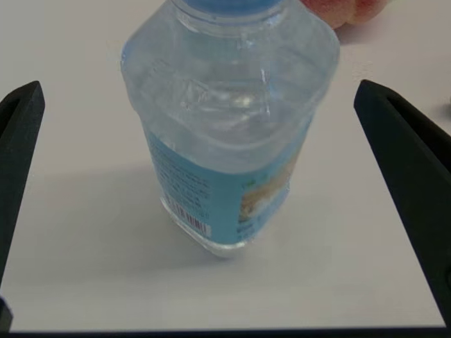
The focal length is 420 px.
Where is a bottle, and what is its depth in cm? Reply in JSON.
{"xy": [231, 54], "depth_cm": 11.1}
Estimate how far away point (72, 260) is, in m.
0.22
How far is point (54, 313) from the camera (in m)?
0.21
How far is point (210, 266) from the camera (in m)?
0.21
